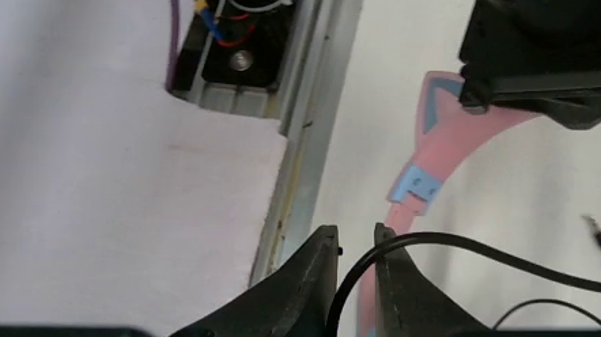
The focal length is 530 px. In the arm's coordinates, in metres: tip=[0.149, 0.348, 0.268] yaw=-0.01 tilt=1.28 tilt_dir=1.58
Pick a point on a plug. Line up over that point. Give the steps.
Plug: pixel (600, 237)
Where the gripper would land: (391, 335)
Gap right in the picture ≈ 0.152 m
Gap up in the picture ≈ 0.069 m
Picture right, in the arm's axes = (cos(yaw), sin(yaw)) = (cos(-0.01), sin(-0.01)) = (1.000, -0.010)
Picture up, in the arm's axes = (-sin(yaw), cos(yaw)) = (0.010, 1.000)
Move = gap right × picture right + gap up × picture up = 0.152 × (1.000, -0.010) + 0.069 × (0.010, 1.000) = (0.153, 0.067) m
New position = tip + move = (0.149, 0.348) + (0.153, 0.067) = (0.302, 0.415) m
Length of the move = √(0.153² + 0.067²) = 0.167 m
Lined up already (within 0.02 m)? 0.167 ≥ 0.02, so no
